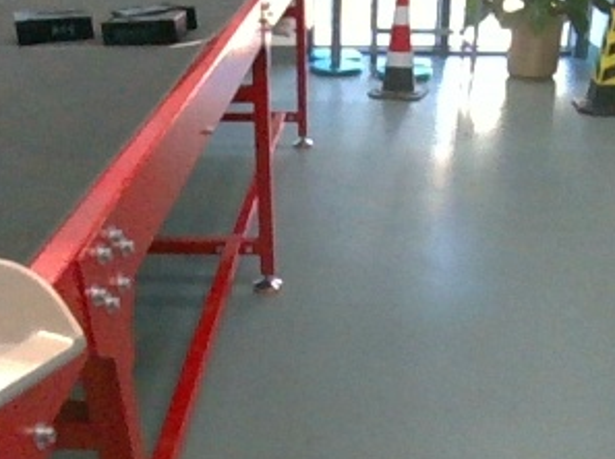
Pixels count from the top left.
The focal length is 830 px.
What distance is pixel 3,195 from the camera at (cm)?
84.4 centimeters
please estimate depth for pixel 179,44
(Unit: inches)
59.4 inches
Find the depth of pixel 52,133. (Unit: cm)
102.8 centimeters
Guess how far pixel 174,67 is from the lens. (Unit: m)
1.333 meters
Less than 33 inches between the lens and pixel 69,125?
no
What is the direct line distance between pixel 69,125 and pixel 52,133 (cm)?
3.2 centimeters
